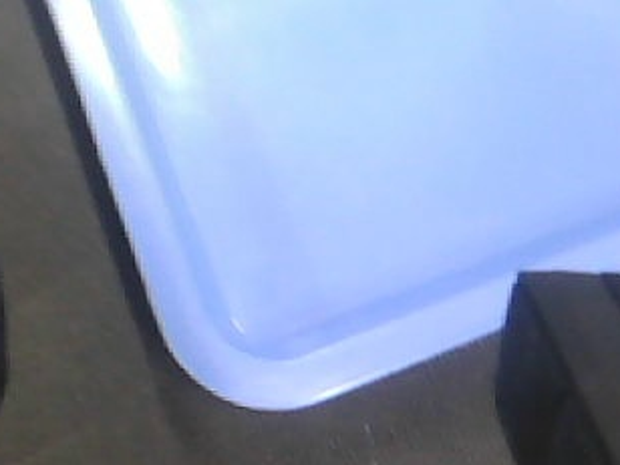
* **distance the surface at (x=546, y=284) to the tray at (x=423, y=39):** 27.5 cm
* **the surface at (x=296, y=270) distance from viewpoint:** 33.5 cm
* **which nearer the tray at (x=423, y=39) vs the surface at (x=546, y=284):** the surface at (x=546, y=284)
* **est. distance the surface at (x=115, y=327) to the surface at (x=115, y=308):** 0.6 cm
* **estimated depth of the surface at (x=172, y=256):** 31.1 cm
* **the surface at (x=242, y=87) z-depth:** 35.3 cm
* **estimated 3D distance, the surface at (x=172, y=256) to the surface at (x=296, y=270):** 4.6 cm
